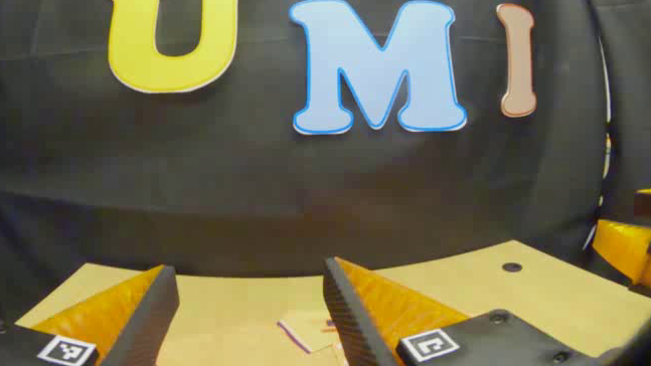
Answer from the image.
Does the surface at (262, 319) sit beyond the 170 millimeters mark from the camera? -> yes
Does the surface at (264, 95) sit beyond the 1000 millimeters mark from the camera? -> no
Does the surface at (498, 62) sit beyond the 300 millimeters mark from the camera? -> yes
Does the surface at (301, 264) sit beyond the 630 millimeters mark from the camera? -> no
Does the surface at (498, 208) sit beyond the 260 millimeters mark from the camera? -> yes
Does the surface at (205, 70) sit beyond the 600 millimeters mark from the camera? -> no
